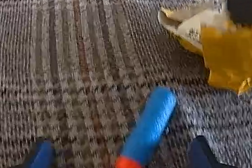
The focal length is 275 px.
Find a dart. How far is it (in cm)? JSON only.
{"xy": [148, 133], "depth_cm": 12.1}
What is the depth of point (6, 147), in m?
0.120
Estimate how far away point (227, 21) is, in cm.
12.2
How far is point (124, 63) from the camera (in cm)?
15.5
